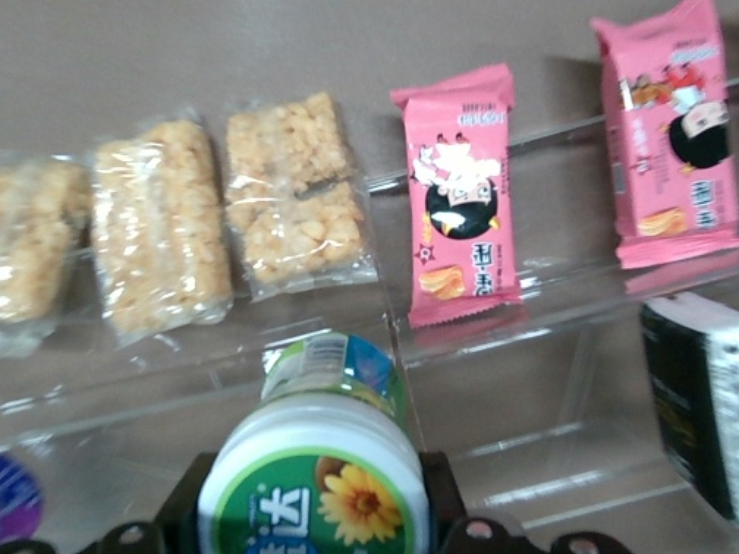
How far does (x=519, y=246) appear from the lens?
0.332 m

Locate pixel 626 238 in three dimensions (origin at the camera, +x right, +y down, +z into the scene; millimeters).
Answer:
(126, -19, 277)

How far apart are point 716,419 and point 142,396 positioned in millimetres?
297

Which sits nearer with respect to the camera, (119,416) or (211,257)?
(211,257)

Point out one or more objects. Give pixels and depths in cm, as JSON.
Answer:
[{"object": "green gum", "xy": [314, 516], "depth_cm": 12.4}]

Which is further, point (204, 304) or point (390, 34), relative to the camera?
point (390, 34)

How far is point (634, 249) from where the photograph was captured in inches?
11.15

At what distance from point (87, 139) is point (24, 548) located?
279 millimetres

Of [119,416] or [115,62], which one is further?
[119,416]

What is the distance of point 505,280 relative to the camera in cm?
27.2

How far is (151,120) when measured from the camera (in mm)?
317

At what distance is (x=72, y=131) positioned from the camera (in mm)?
325

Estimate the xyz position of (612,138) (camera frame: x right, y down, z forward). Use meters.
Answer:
(0.121, -0.069, 0.283)

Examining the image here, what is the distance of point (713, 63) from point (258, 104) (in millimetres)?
229

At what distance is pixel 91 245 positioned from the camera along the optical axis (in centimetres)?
31.1

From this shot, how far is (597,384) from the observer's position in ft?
1.116

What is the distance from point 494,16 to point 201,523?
0.302 metres

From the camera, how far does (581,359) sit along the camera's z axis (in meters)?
0.339
